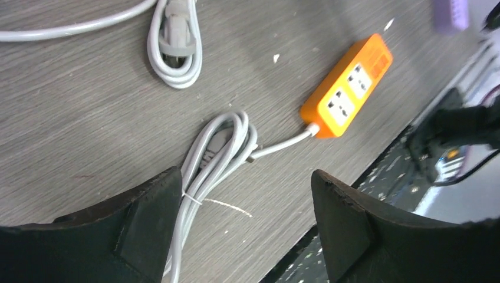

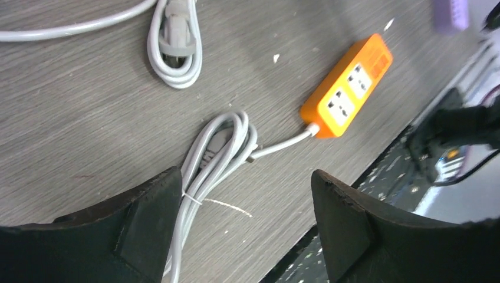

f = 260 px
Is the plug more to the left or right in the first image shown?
Right
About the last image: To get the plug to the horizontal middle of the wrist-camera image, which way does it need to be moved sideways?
Left
